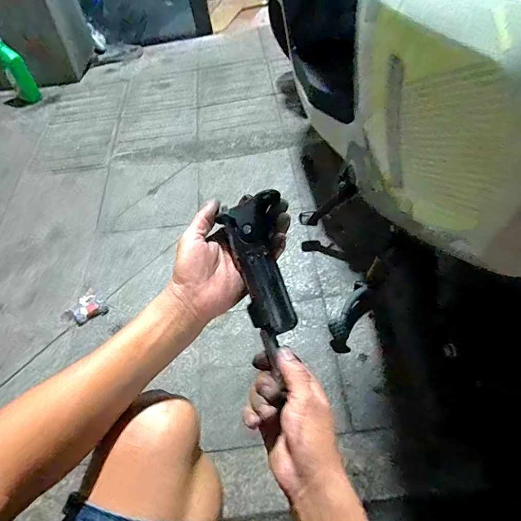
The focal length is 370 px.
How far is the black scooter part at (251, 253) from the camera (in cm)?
40.4
